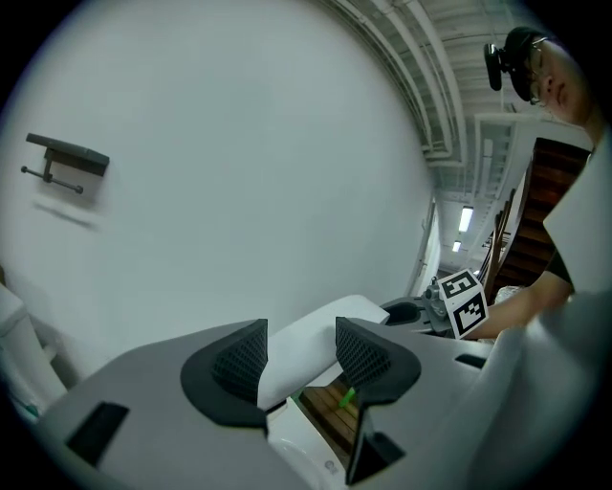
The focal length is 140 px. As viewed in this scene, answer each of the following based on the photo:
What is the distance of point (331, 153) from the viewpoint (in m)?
0.525

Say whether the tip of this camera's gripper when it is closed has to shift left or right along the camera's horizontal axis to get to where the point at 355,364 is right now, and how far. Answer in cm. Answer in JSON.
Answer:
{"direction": "right", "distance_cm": 2.1}

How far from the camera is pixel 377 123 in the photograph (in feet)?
2.193

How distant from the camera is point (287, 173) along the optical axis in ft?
1.455

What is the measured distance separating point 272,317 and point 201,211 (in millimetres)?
440

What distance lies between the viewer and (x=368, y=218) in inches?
29.89

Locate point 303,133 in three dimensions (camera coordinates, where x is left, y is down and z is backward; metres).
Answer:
(0.006, -0.399, -0.438)

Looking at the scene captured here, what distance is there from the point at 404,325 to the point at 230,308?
47.1cm

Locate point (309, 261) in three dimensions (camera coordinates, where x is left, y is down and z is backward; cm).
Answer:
(-1.6, 6.4, -57.3)

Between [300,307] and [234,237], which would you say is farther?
[300,307]

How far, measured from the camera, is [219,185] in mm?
338

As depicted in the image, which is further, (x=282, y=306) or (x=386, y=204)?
(x=386, y=204)

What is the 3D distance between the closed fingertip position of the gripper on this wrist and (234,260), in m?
0.366

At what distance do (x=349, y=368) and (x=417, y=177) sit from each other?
5.863ft

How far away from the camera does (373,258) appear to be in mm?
892

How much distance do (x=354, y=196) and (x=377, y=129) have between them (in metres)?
0.499

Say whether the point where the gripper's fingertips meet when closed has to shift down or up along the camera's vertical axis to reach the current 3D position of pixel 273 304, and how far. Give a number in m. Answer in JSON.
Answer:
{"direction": "down", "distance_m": 0.168}

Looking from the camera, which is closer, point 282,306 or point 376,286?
point 282,306

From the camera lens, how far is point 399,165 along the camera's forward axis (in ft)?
2.955

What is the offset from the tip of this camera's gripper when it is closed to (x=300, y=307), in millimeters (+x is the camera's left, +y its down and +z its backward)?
(27, 216, -490)

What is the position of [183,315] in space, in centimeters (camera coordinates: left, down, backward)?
(36.5, 20.9, -33.2)

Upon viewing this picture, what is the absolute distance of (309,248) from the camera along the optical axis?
55.9cm

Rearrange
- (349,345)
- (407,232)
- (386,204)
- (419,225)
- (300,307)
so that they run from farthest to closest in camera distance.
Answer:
(419,225)
(407,232)
(386,204)
(300,307)
(349,345)

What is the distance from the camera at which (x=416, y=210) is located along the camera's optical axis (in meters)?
1.320

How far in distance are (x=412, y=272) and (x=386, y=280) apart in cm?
99.1

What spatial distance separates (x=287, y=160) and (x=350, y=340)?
49.8 cm

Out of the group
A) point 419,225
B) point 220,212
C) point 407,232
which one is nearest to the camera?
point 220,212
